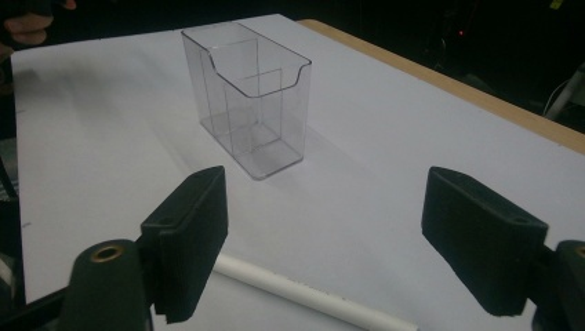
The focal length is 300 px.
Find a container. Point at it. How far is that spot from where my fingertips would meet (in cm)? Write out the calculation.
Where the fingertips would meet: at (315, 182), depth ≈ 11.2 cm
Container: at (261, 127), depth ≈ 24.7 cm
Ahead = object depth - fingertip depth = 24.7 - 11.2 = 13.5 cm
Right of the fingertips ≈ -3.4 cm
Down from the fingertips ≈ -3.8 cm
Straight-line distance = sqrt(ahead^2 + right^2 + down^2) = sqrt(13.5^2 + (-3.4)^2 + (-3.8)^2) = 14.4 cm
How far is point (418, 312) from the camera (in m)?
0.194
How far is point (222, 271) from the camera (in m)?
0.202
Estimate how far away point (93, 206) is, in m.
0.246
